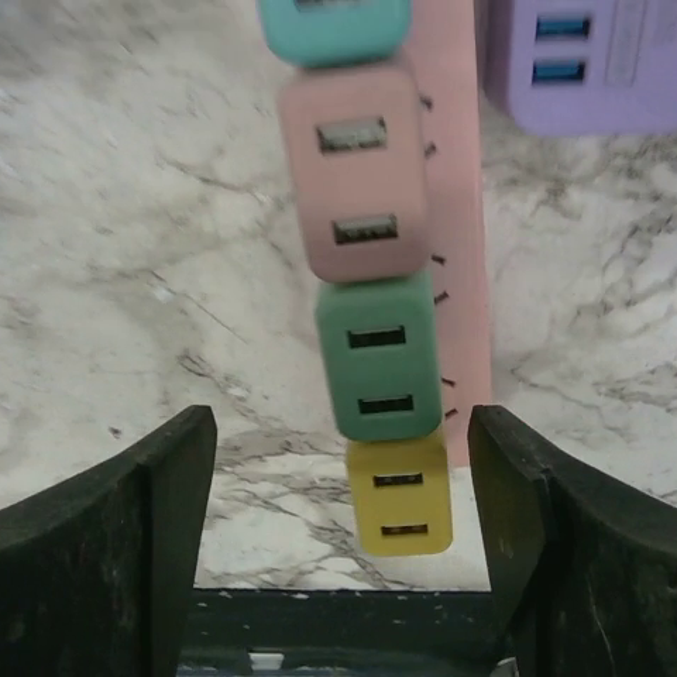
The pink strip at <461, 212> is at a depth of 16 centimeters.
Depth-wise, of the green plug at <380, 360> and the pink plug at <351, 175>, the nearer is the pink plug.
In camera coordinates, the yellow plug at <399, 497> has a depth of 16 centimeters.
